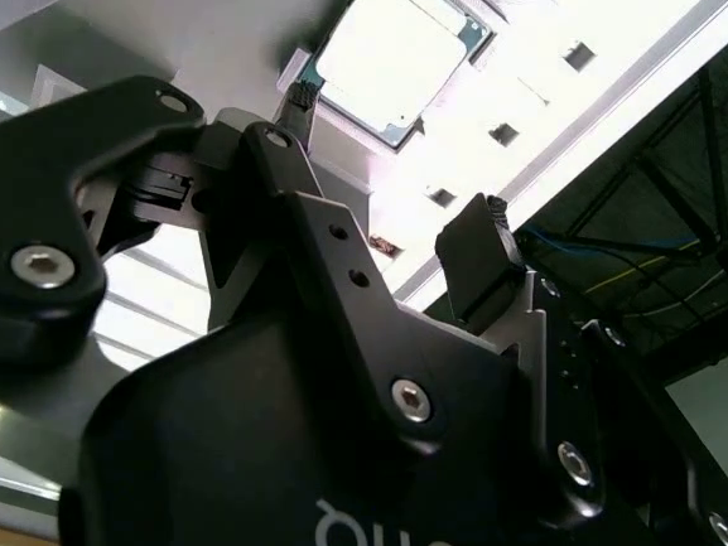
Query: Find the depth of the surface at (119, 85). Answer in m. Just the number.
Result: 0.099
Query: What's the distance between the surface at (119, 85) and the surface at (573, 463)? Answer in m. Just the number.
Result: 0.108
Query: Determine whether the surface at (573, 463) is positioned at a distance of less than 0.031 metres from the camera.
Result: No
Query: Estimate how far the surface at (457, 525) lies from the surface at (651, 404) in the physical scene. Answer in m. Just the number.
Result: 0.061
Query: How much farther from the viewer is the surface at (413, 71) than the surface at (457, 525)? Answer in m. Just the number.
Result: 0.118
